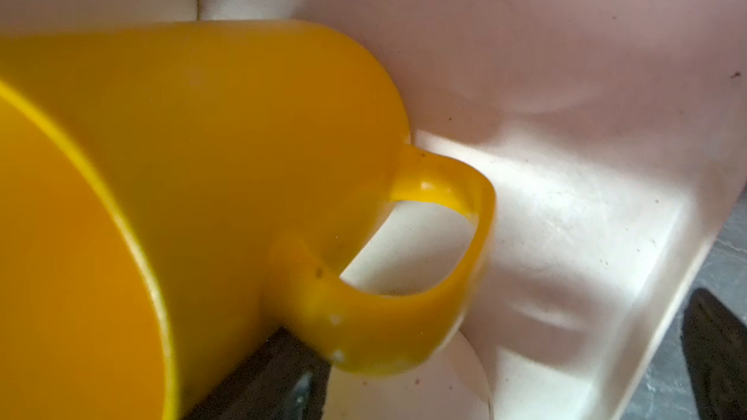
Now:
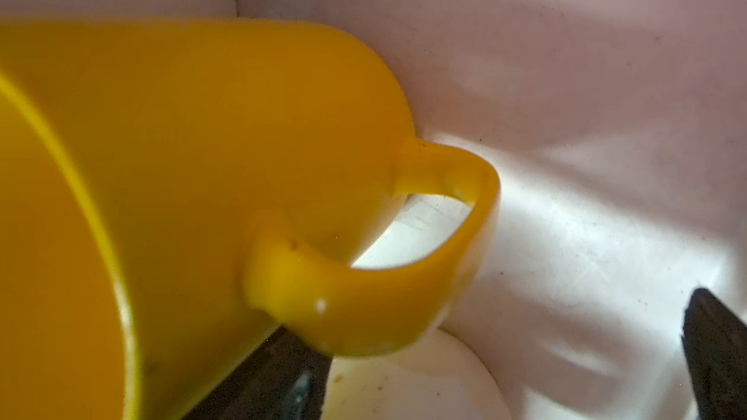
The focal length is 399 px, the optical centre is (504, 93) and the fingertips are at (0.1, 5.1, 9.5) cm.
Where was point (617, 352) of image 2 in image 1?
[582, 308]
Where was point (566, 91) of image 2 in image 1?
[531, 69]
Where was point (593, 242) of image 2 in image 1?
[558, 209]
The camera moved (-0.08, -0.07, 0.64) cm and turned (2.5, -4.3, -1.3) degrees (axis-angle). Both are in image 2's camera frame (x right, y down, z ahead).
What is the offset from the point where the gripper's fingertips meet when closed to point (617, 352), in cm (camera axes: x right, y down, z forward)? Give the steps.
Same point in image 1: (582, 308)
Lens distortion: small, but non-square pixels can throw off triangulation
Depth ≈ 14.1 cm
Right of the camera ≈ 4.0 cm
Down from the camera ≈ 8.5 cm
From the fingertips = (right, down, depth) - fingertips = (4.0, 8.5, 14.1) - (0.1, 5.1, 9.5) = (3.9, 3.4, 4.6) cm
Between the fingers? no
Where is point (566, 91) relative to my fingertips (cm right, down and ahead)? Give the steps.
Same point in image 1: (531, 69)
Lens distortion: small
Without the rotation = (531, 69) rotated by (-2.5, 4.3, 1.3) degrees = (562, 87)
Parallax in x = 562 - 566 = -4 px, too small to triangulate
Depth ≈ 13.3 cm
Right of the camera = (x - centre x) · depth / focal length = (566 - 504) · 13.3 / 399 = 2.1 cm
Down from the camera = (y - centre y) · depth / focal length = (91 - 93) · 13.3 / 399 = -0.1 cm
From the fingertips = (right, down, depth) - fingertips = (2.1, -0.1, 13.3) - (0.1, 5.1, 9.5) = (2.0, -5.2, 3.8) cm
Between the fingers? no
